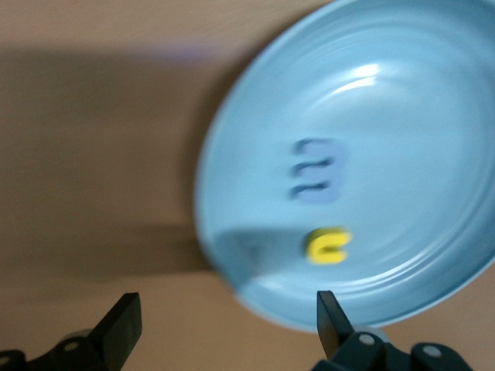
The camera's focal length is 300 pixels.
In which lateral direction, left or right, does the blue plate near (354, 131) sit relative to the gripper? right
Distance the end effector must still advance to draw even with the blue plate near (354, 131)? 0.7cm
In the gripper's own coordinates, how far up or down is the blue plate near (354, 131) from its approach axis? up by 9.0cm
